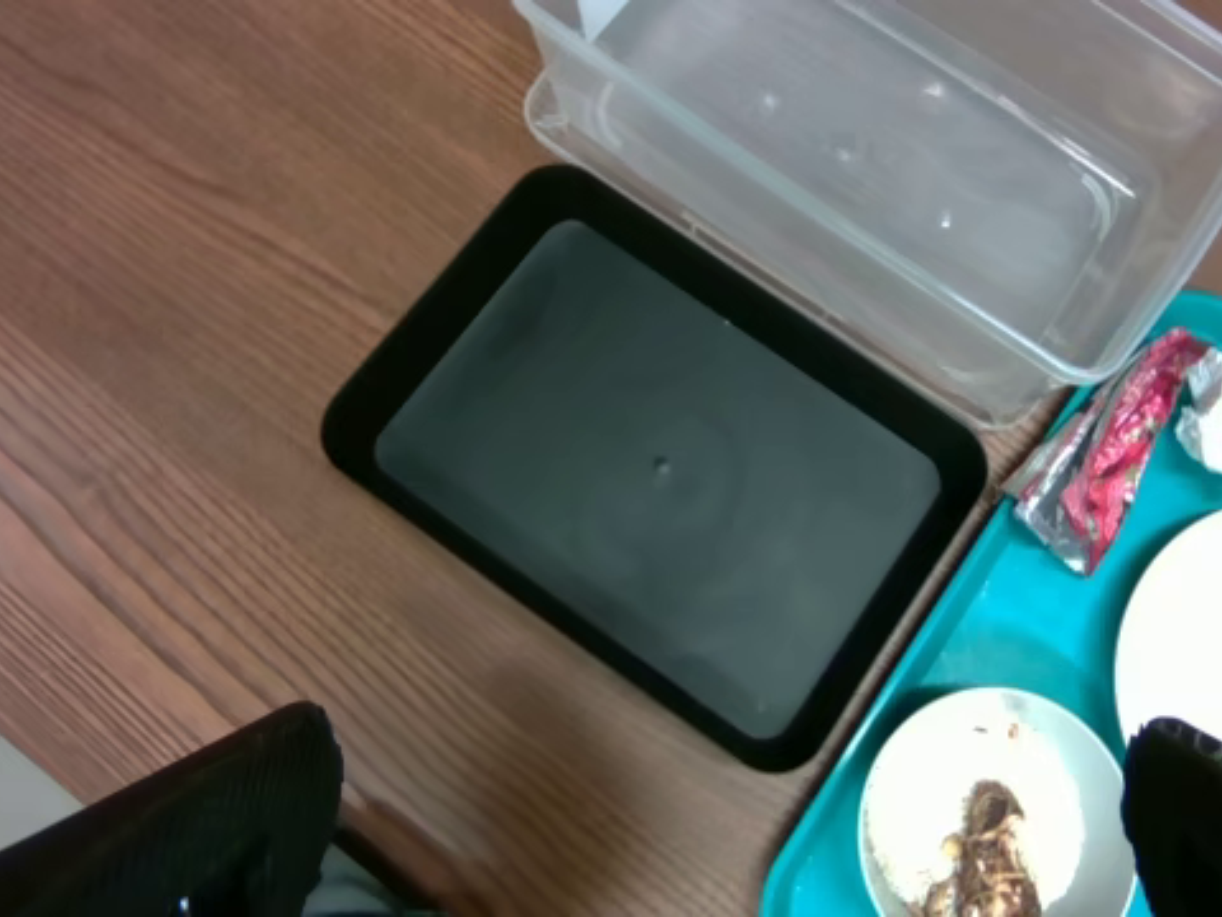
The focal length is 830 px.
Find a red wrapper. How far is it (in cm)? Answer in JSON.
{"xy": [1075, 482], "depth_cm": 40.1}
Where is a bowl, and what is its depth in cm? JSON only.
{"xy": [991, 734], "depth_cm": 38.3}
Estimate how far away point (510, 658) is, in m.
0.391
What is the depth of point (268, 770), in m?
0.081
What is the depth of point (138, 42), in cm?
44.7
